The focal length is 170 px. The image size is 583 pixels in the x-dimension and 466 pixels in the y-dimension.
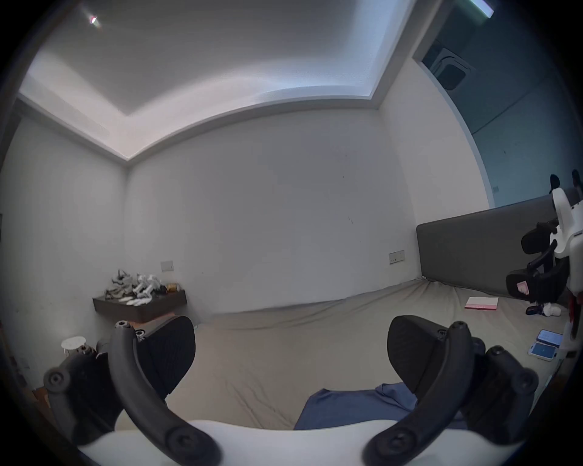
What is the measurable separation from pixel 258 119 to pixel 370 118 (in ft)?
3.940

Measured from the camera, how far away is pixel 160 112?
4.281 feet

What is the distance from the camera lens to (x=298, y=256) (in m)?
1.393

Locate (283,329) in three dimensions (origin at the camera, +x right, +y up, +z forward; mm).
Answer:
(-51, -602, 970)

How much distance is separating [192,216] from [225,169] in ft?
1.766

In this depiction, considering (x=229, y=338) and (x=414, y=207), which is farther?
(x=414, y=207)

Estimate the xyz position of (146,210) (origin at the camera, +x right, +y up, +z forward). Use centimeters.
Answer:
(-161.4, 25.7, 147.2)

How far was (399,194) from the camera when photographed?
4.598ft

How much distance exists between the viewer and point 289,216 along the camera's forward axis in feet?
4.656

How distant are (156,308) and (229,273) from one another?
0.699 metres

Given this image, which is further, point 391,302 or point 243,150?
point 243,150

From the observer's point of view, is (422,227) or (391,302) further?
(422,227)

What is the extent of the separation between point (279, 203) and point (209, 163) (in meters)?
0.837

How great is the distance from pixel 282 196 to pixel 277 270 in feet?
2.051

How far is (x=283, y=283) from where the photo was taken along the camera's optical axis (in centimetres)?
138.1

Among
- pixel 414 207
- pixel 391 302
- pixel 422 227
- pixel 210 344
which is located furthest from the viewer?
pixel 414 207

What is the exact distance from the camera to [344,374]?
0.484 m

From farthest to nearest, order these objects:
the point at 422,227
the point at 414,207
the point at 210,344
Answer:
the point at 414,207, the point at 422,227, the point at 210,344

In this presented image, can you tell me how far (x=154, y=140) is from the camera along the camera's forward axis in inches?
56.19

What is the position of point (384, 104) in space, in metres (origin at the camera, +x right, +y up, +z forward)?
(1.000, 1.383, 1.328)

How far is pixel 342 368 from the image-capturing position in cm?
52.5

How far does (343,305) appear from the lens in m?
1.193

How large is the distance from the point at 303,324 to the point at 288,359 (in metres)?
0.359
